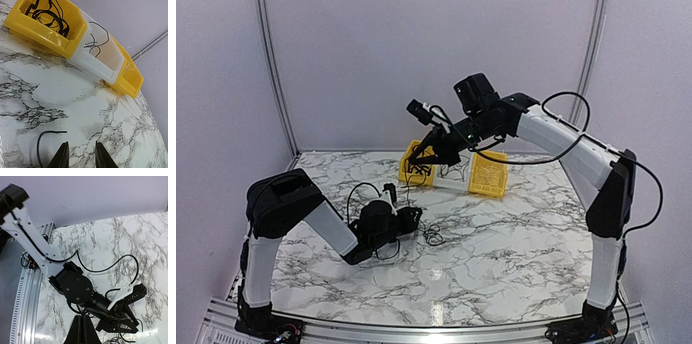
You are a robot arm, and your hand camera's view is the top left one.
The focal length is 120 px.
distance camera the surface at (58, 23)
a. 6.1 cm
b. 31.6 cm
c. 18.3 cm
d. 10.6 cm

c

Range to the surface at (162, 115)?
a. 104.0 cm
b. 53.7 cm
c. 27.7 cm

b

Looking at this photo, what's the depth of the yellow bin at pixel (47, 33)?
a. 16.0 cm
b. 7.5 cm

a

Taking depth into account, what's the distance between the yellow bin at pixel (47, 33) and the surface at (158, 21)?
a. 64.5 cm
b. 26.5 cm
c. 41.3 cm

a

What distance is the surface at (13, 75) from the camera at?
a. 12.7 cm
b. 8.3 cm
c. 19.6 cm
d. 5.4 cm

a

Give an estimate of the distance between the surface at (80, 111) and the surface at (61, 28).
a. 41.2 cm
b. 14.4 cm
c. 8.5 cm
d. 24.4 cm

b

